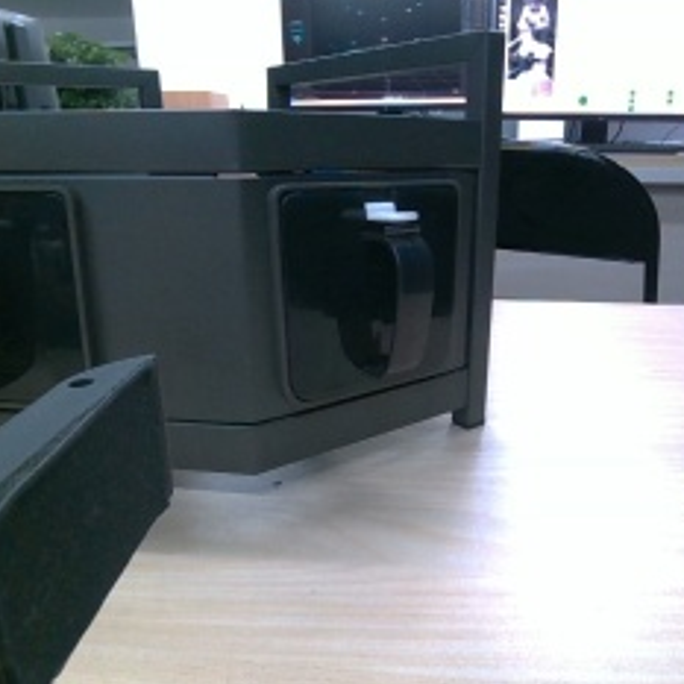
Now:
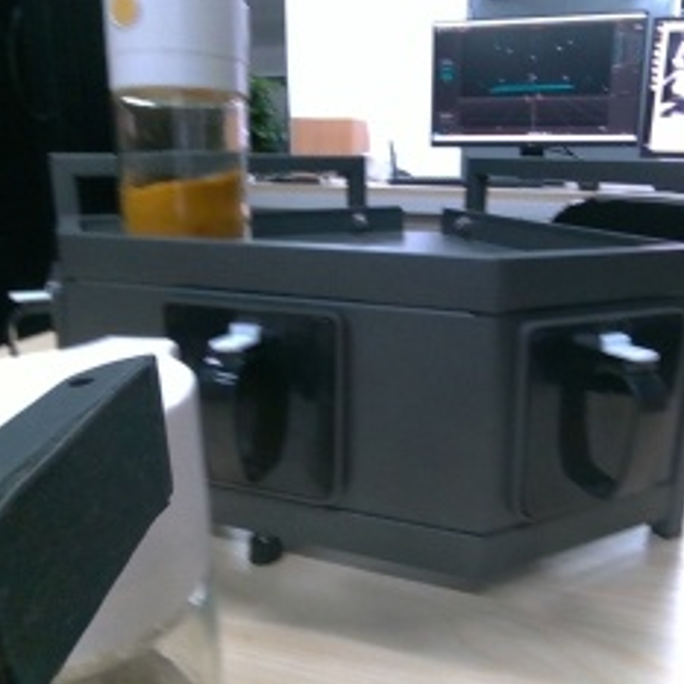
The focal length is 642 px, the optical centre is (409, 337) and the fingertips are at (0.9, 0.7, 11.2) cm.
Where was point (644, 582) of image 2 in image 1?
[440, 466]
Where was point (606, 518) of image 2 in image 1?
[395, 405]
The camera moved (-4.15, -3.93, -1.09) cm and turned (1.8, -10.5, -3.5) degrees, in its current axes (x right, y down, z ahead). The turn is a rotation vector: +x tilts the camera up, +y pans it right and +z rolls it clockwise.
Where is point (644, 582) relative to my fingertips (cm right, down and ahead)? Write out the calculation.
In image 1: (440, 466)
Lens distortion: small
Without the rotation = (440, 466) rotated by (-1.8, 10.5, 3.5) degrees = (552, 496)
Disparity in x = 552 - 644 = -92 px
Pixels from centre = 552 - 409 = 143 px
Depth = (focal length · move right - pixels from centre · move ahead) / disparity = (642 · (-4.15) - 143 · (-1.09)) / (-92) = (-2664.3 - (-155.87)) / (-92) = -2508.43 / (-92) = 27.3 cm
Right of the camera = (x - centre x) · depth / focal length = (644 - 409) · 27.3 / 642 = 10.0 cm
Down from the camera = (y - centre y) · depth / focal length = (582 - 337) · 27.3 / 642 = 10.4 cm
From the fingertips = (right, down, depth) - fingertips = (10.0, 10.4, 27.3) - (0.9, 0.7, 11.2) = (9.1, 9.7, 16.1) cm
Would the fingertips close on that exact spot? no
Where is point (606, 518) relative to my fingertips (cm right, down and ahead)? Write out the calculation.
In image 1: (395, 405)
Lens distortion: small
Without the rotation = (395, 405) rotated by (-1.8, 10.5, 3.5) degrees = (509, 429)
Disparity in x = 509 - 606 = -97 px
Pixels from centre = 509 - 409 = 100 px
Depth = (focal length · move right - pixels from centre · move ahead) / disparity = (642 · (-4.15) - 100 · (-1.09)) / (-97) = (-2664.3 - (-109)) / (-97) = -2555.3 / (-97) = 26.3 cm
Right of the camera = (x - centre x) · depth / focal length = (606 - 409) · 26.3 / 642 = 8.1 cm
Down from the camera = (y - centre y) · depth / focal length = (518 - 337) · 26.3 / 642 = 7.4 cm
From the fingertips = (right, down, depth) - fingertips = (8.1, 7.4, 26.3) - (0.9, 0.7, 11.2) = (7.2, 6.7, 15.1) cm
Would the fingertips close on that exact spot? no
